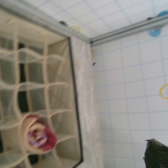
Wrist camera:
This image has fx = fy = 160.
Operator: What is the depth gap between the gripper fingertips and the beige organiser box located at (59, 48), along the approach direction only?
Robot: Approximately 33.5 centimetres.
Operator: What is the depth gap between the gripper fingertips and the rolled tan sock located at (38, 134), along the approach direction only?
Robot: Approximately 15.8 centimetres.
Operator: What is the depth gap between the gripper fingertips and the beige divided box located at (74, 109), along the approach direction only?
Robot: Approximately 25.5 centimetres.
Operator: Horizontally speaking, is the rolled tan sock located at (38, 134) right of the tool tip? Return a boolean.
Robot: false
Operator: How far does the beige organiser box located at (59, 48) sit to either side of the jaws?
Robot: Probably 2.1 centimetres left.
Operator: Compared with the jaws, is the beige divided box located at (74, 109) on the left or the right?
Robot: Right, I think.
